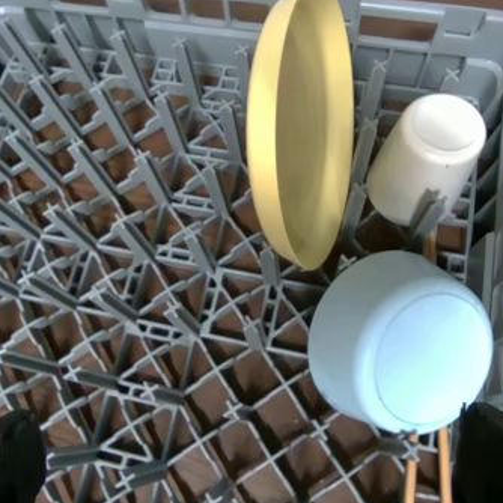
(1) how much sideways and how much vertical for the gripper to target the yellow round plate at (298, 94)
a. 4 cm right and 2 cm up b. 4 cm right and 2 cm down c. 4 cm left and 2 cm up d. 4 cm left and 2 cm down
Solution: a
(2) In this picture, how far from the camera is the yellow round plate?
a. 65 cm b. 35 cm
Solution: b
